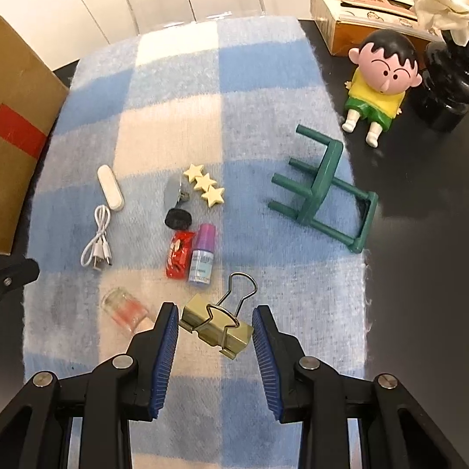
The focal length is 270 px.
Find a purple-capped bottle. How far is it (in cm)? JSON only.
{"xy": [203, 245], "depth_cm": 23.6}
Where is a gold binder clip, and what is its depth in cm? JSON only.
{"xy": [222, 330], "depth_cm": 11.5}
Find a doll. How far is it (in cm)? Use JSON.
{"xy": [385, 58], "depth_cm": 16.8}
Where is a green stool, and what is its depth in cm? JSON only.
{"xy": [314, 194], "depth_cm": 17.8}
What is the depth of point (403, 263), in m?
0.210
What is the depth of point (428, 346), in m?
0.186
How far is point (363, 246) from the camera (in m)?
0.222
